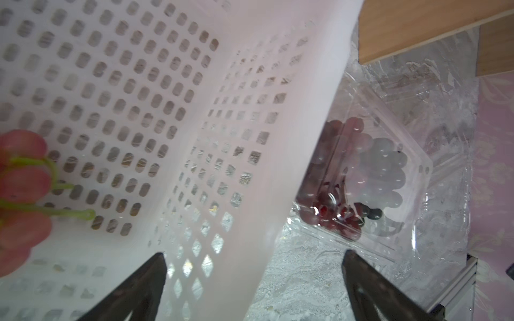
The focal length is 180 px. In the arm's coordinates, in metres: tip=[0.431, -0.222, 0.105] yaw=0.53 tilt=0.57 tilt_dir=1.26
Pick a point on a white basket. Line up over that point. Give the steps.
White basket: at (75, 85)
Spot straight below the gripper: (216, 206)
Gap right in the image ≈ -0.093 m
Gap up in the image ≈ 0.094 m
Image right, in the arm's axes = (cos(yaw), sin(yaw)) = (cos(0.53), sin(0.53)) = (0.863, 0.506)
Image up, in the arm's axes = (-sin(yaw), cos(yaw)) = (-0.506, 0.863)
Move = gap right * image right + gap up * image up = -0.093 * (0.863, 0.506) + 0.094 * (-0.506, 0.863) = (-0.128, 0.034) m
Target = tip + move = (0.431, -0.222) + (-0.128, 0.034) = (0.303, -0.188) m
Length of the move = sqrt((-0.128)^2 + 0.034^2) = 0.132 m
Lined up to begin with (within 0.02 m)? 0.132 >= 0.02, so no
